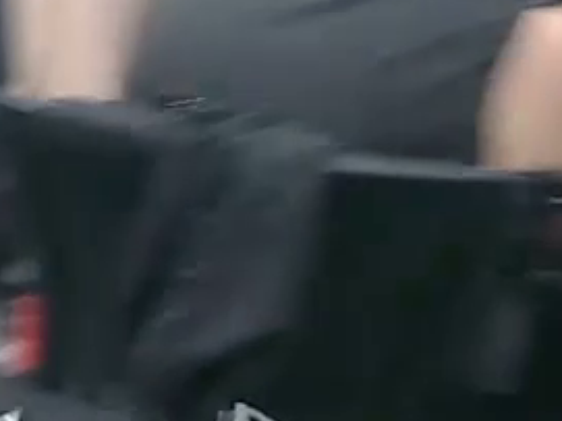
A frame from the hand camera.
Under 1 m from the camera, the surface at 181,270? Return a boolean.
True
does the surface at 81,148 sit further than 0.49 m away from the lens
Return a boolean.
True
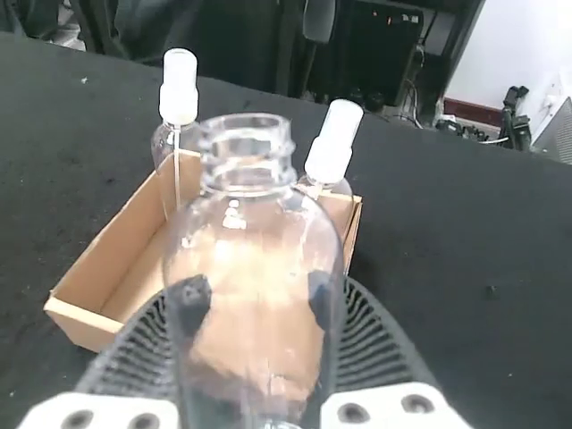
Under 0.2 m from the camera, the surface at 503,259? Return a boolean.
False
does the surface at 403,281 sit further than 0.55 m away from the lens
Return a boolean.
False
